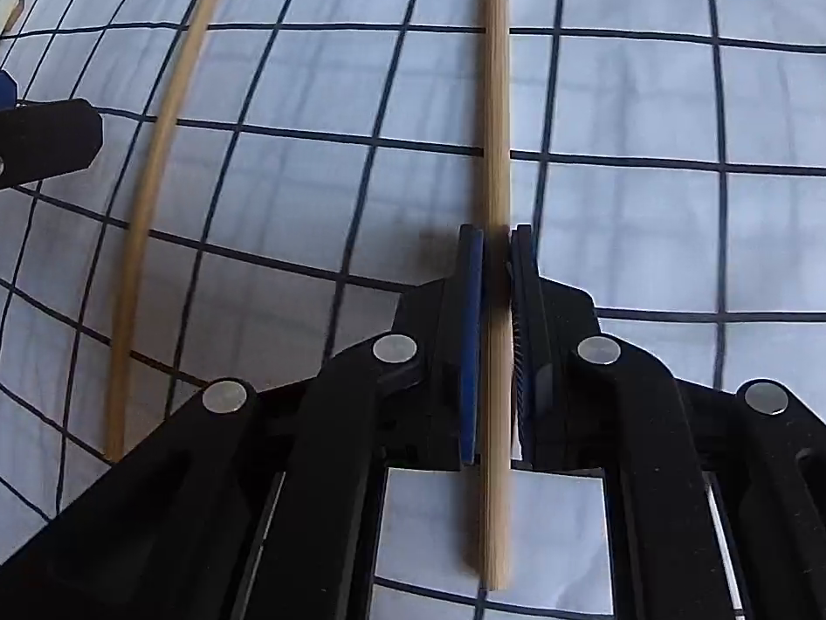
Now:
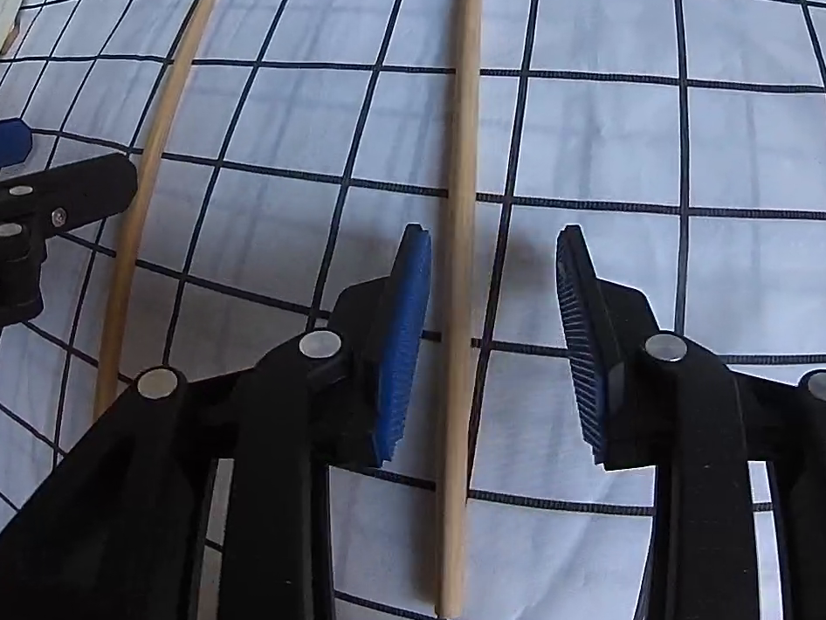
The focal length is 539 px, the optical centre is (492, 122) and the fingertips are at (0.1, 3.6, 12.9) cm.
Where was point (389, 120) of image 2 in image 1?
[418, 80]
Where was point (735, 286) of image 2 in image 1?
[774, 243]
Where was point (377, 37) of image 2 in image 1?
out of view
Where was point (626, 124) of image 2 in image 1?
[660, 82]
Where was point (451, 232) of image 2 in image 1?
[486, 191]
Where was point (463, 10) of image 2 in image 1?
out of view
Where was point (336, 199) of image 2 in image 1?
[365, 160]
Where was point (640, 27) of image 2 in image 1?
out of view
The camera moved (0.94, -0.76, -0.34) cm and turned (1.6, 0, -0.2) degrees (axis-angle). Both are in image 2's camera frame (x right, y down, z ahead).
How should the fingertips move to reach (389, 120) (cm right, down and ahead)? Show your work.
Match in image 1: (418, 80)
Lens distortion: small
Without the rotation = (418, 80) rotated by (-1.6, 0, 0.2) degrees = (418, 95)
Shift in x = 418 - 389 = 29 px
Pixels from centre = 418 - 492 = -74 px
Depth = (focal length * move right - pixels from centre * move ahead) / shift = (539 * 0.94 - (-74) * (-0.34)) / 29 = (506.66 - 25.16) / 29 = 481.5 / 29 = 16.6 cm
Right of the camera = (x - centre x) * depth / focal length = (389 - 492) * 16.6 / 539 = -3.2 cm
Down from the camera = (y - centre y) * depth / focal length = (120 - 122) * 16.6 / 539 = -0.1 cm
From the fingertips = (right, down, depth) - fingertips = (-3.2, -0.1, 16.6) - (0.1, 3.6, 12.9) = (-3.3, -3.7, 3.7) cm
Between the fingers? no
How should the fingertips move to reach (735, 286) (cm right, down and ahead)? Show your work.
Match in image 1: (774, 243)
Lens distortion: too large to triangulate
Estimated depth ≈ 12.3 cm
Right of the camera ≈ 6.2 cm
Down from the camera ≈ 4.2 cm
From the fingertips = (right, down, depth) - fingertips = (6.2, 4.2, 12.3) - (0.1, 3.6, 12.9) = (6.1, 0.6, -0.6) cm
Between the fingers? no
